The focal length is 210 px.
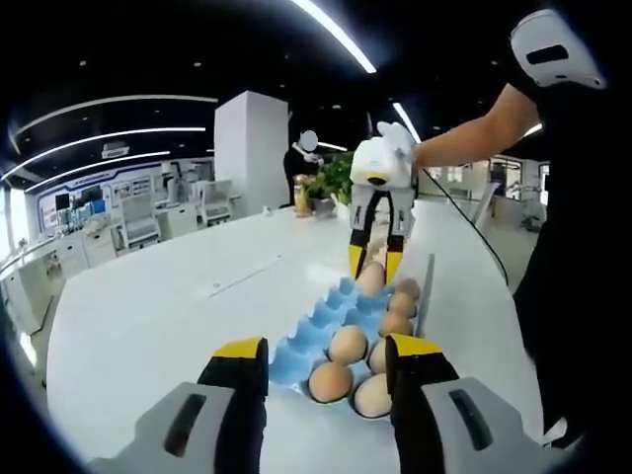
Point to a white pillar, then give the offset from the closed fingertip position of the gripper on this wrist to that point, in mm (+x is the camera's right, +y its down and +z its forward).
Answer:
(251, 146), offset (-1082, -1469, 2683)

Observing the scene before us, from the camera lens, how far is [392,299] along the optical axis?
0.909 feet

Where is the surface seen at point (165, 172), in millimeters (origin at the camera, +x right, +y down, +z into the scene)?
(-4072, -1763, 4061)

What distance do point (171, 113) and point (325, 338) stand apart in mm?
4706

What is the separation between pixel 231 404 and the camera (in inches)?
1.93

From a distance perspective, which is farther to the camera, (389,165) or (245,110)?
(245,110)

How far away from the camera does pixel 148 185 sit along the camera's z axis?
3.861 m

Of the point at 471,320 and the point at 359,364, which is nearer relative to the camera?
the point at 359,364

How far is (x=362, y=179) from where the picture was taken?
23.6 centimetres

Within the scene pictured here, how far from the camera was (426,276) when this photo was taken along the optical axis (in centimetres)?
41.3

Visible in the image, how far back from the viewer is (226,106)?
279.3cm

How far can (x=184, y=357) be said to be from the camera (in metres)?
0.204

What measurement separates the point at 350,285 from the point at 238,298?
208 mm

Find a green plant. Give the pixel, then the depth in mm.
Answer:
(334, 178), 865 mm

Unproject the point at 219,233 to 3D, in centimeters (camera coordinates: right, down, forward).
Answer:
(-43.8, -3.0, 81.2)

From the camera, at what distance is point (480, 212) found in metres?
1.021

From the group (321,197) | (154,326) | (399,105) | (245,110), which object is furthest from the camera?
(399,105)

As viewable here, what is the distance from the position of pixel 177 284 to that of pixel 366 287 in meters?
0.419

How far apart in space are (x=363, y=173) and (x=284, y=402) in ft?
0.872
